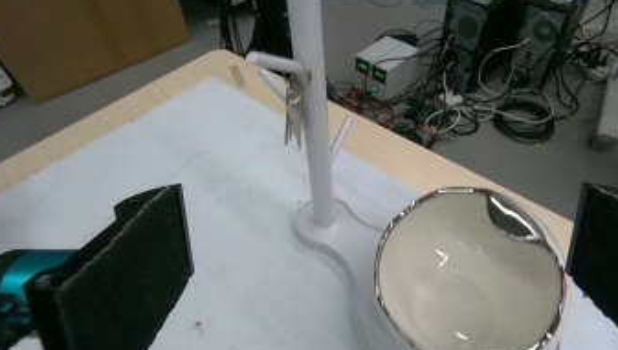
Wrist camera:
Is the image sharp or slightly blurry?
slightly blurry

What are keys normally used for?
opening locks

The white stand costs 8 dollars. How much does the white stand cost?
8 dollars

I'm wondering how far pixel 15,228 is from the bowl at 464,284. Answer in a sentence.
Going straight from the bowl at 464,284 to pixel 15,228 covers 45.9 centimeters.

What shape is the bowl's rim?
round

